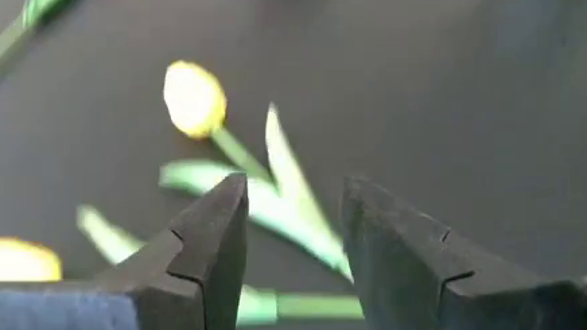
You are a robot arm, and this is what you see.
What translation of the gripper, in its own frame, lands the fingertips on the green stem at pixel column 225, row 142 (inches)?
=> Shift 1.3 inches to the left, 2.2 inches down and 6.6 inches forward.
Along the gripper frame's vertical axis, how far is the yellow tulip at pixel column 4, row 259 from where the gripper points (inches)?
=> You'd move 3.1 inches down.
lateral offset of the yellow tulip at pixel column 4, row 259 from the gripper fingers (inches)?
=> From here, 5.3 inches to the left.
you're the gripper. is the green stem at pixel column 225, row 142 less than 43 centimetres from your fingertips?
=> Yes.
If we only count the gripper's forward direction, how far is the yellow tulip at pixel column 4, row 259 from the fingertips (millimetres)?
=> Roughly 78 millimetres.
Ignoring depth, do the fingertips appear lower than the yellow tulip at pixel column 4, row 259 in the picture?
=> No.
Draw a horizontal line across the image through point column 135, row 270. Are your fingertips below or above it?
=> The fingertips appear above point column 135, row 270 in the image.
